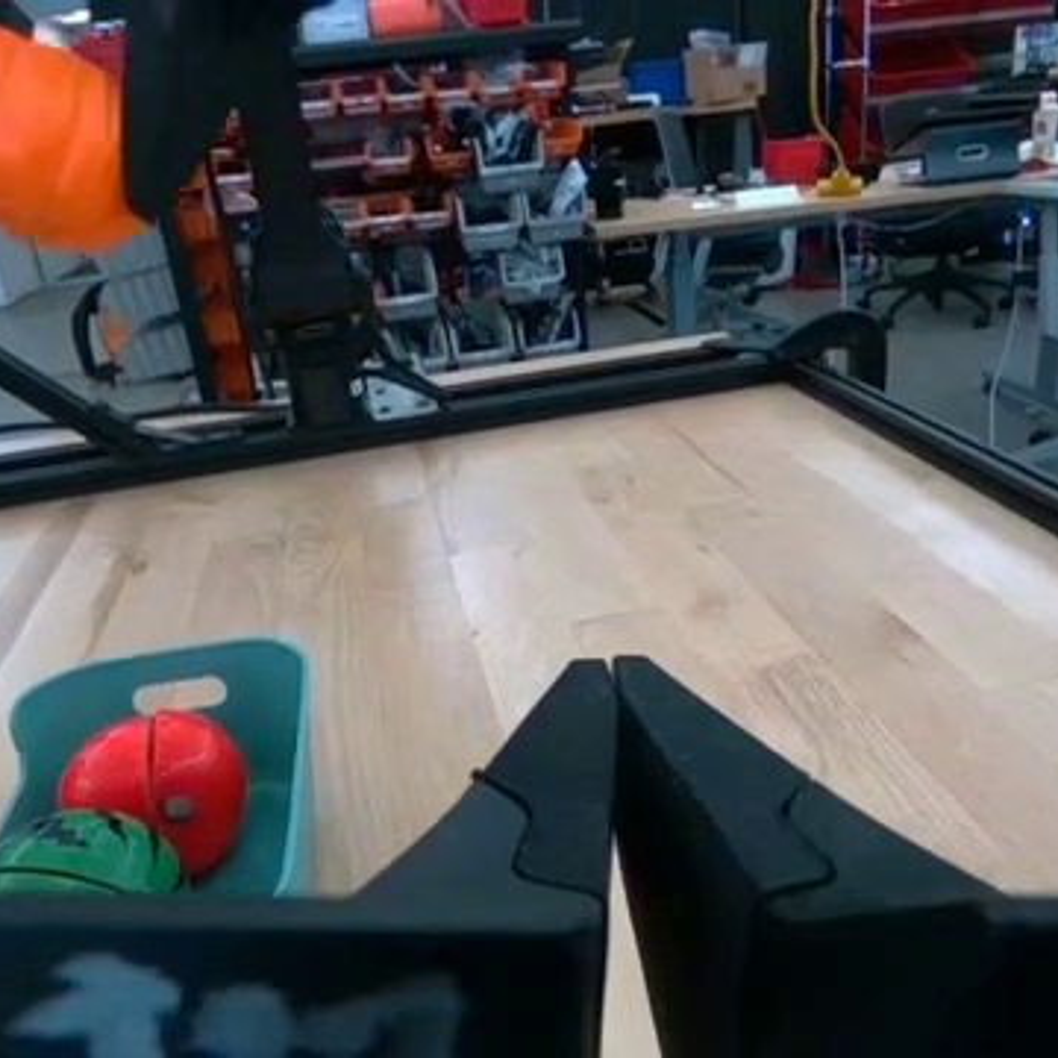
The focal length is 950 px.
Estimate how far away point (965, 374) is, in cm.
310.8
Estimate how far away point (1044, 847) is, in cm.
29.3
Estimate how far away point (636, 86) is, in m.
3.428
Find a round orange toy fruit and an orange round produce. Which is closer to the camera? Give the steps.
Round orange toy fruit: at (160, 768), depth ≈ 30.1 cm
Orange round produce: at (10, 104), depth ≈ 19.1 cm
Depths: 19.1 < 30.1
Closer to the camera: orange round produce
